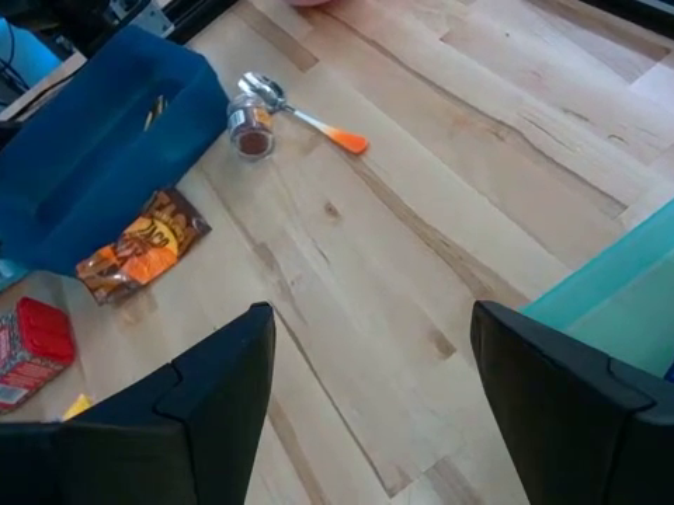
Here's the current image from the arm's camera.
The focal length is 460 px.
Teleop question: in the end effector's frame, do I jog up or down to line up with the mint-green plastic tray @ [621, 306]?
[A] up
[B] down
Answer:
[B] down
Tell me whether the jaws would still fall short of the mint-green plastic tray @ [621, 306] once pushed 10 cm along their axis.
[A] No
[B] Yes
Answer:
[B] Yes
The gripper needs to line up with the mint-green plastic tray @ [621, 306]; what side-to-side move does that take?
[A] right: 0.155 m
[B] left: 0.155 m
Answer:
[A] right: 0.155 m
